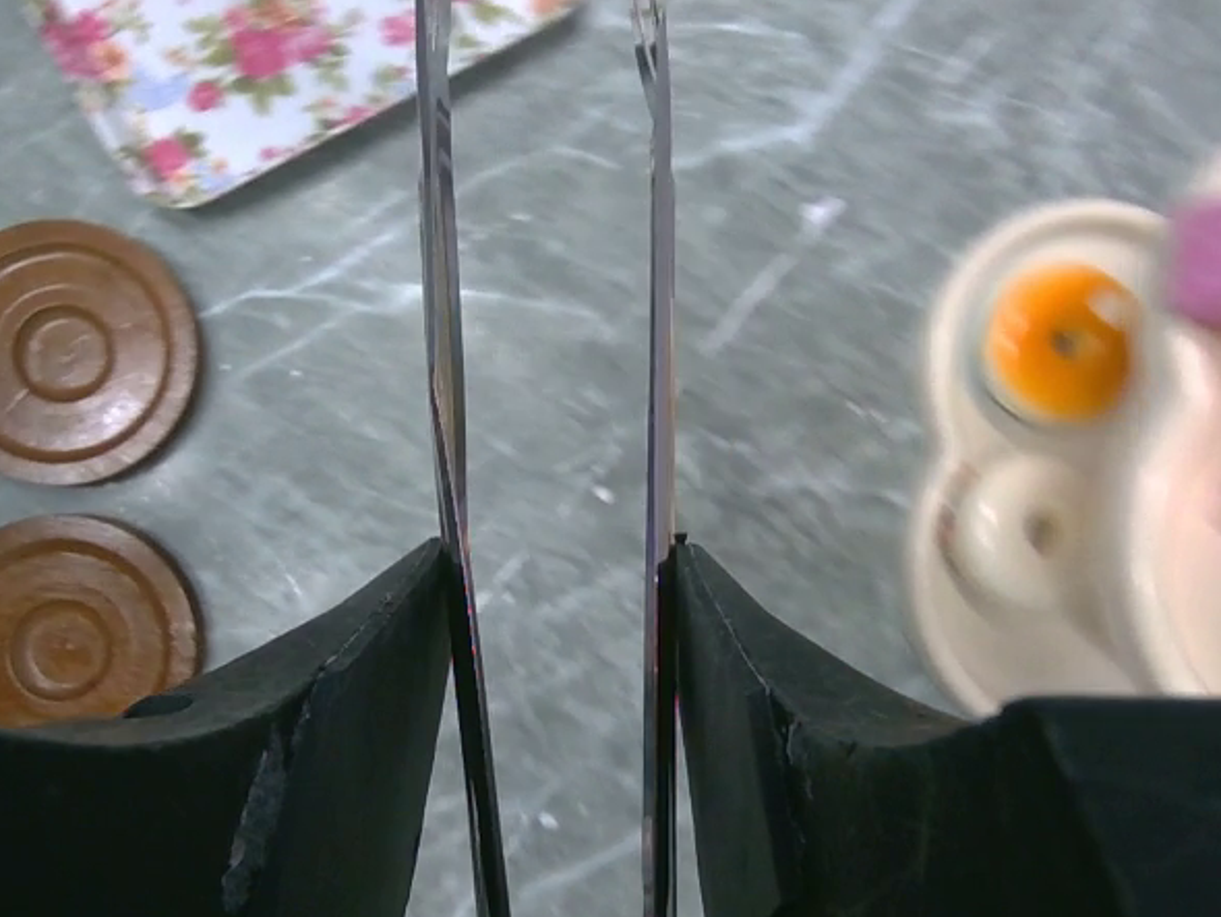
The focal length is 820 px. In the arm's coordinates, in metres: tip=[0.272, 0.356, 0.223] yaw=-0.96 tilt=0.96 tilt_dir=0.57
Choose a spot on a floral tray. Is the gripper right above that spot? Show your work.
Floral tray: at (210, 71)
Where the gripper would land: (552, 539)
Offset right in the image ≈ -0.150 m
Offset up in the image ≈ 0.201 m
Image right, in the arm's axes = (cos(yaw), sin(yaw)) = (cos(-0.96), sin(-0.96)) = (0.574, -0.819)
Image up, in the arm's axes = (-sin(yaw), cos(yaw)) = (0.819, 0.574)
Move = offset right × image right + offset up × image up = -0.150 × (0.574, -0.819) + 0.201 × (0.819, 0.574) = (0.079, 0.238) m
Target = tip + move = (0.272, 0.356) + (0.079, 0.238) = (0.351, 0.594) m
Distance to move = √(0.079² + 0.238²) = 0.251 m
Lined up (within 0.02 m)? 0.251 ≥ 0.02, so no
